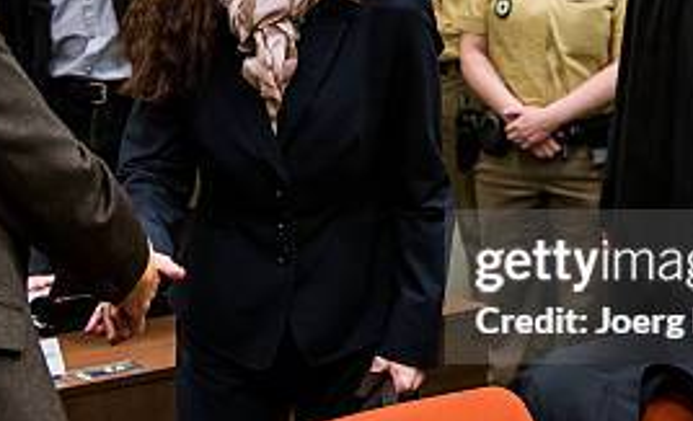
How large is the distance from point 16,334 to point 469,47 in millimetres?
3555

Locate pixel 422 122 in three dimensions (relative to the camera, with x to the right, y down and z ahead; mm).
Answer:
(117, -135, 2643)

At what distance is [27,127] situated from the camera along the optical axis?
1.76 meters

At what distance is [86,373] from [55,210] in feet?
4.44

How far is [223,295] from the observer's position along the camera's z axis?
2.64 m

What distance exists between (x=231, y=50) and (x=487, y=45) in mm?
2584

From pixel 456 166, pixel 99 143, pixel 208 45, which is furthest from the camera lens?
pixel 456 166

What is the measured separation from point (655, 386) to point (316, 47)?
0.72 meters

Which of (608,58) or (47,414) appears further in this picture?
(608,58)

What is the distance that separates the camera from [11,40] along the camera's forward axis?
447 cm

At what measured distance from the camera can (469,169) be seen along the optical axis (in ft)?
17.5

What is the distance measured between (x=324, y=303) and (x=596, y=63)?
2.51m

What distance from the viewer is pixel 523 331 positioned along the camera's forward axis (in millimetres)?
4707

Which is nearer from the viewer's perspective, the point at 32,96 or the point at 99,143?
the point at 32,96

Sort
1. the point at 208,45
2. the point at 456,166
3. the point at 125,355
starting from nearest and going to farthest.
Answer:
the point at 208,45 → the point at 125,355 → the point at 456,166

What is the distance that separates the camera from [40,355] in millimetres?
1817

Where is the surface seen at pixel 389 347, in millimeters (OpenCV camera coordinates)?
(65, 208, 2647)

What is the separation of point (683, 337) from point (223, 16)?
927mm

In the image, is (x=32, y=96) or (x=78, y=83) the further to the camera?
(x=78, y=83)

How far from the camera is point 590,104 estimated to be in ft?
15.9

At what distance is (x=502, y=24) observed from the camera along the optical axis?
506 centimetres

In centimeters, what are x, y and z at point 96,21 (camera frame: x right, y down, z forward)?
(-64, -48, 440)

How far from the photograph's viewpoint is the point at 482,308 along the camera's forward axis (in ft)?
12.7
